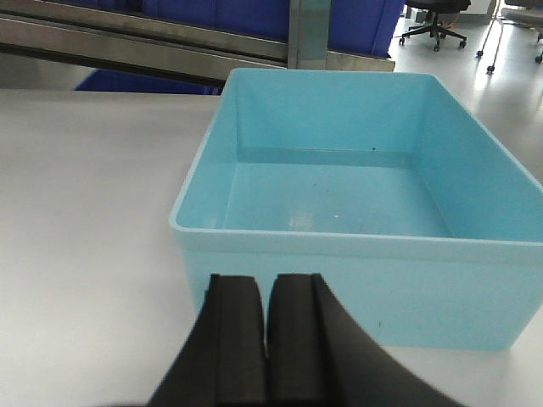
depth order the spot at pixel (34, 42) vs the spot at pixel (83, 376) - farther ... The spot at pixel (34, 42)
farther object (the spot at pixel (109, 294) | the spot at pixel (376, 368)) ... The spot at pixel (109, 294)
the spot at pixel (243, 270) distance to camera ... 258 mm
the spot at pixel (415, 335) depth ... 287 mm
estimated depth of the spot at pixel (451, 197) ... 408 mm
